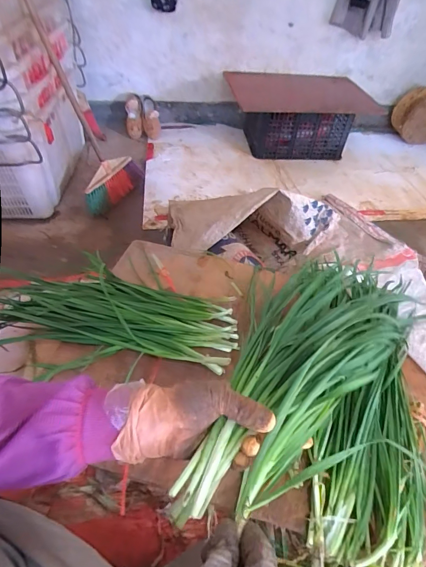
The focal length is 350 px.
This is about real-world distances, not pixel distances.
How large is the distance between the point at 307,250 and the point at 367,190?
2.215 ft

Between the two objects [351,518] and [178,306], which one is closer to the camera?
[351,518]

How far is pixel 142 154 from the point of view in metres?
1.826

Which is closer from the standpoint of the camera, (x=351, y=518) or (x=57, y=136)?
(x=351, y=518)

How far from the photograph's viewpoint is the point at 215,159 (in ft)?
5.673

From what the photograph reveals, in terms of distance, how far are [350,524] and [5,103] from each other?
127.3 cm

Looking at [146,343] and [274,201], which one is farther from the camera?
[274,201]

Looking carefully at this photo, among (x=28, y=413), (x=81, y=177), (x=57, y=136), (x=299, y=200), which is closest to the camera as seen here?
(x=28, y=413)

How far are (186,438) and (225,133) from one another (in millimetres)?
1949

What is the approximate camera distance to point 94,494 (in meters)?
0.769

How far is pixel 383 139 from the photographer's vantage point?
2.082 m

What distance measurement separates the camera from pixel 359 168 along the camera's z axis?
1727mm

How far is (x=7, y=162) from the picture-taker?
1.150 meters

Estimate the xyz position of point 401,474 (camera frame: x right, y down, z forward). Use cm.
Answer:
(24.2, 24.1, 45.7)

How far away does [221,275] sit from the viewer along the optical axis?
2.323 ft

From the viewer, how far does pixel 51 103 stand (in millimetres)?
1235

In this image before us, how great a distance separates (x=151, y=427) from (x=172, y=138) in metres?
1.835

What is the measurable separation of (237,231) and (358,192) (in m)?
0.677

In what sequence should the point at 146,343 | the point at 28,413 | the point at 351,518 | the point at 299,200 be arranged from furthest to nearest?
the point at 299,200
the point at 146,343
the point at 351,518
the point at 28,413

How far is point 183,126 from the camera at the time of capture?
79.46 inches

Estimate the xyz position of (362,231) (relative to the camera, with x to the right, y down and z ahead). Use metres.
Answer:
(0.605, -0.215, 1.349)

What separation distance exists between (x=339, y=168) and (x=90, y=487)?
5.541 feet

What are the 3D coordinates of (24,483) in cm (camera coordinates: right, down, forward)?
(-16.4, 17.3, 34.8)
